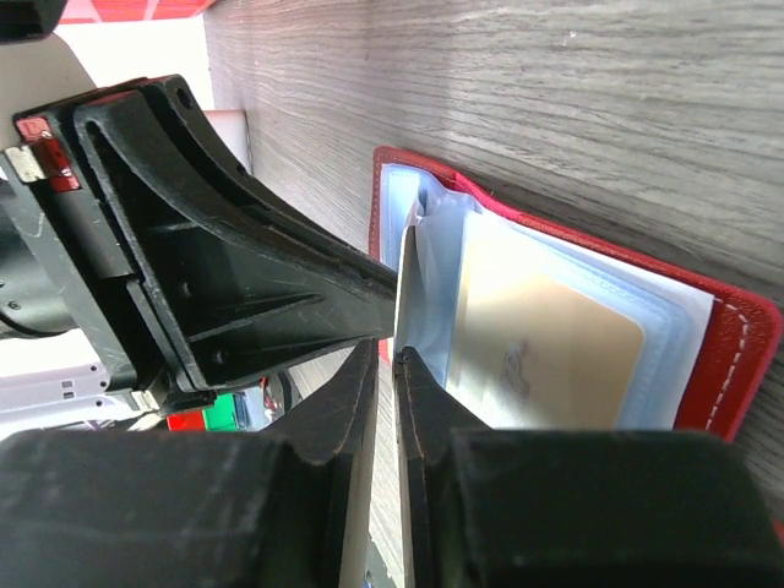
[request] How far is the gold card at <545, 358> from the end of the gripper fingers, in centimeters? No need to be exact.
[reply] about 5 centimeters
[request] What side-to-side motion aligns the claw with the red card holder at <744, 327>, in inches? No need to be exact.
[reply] right by 3 inches
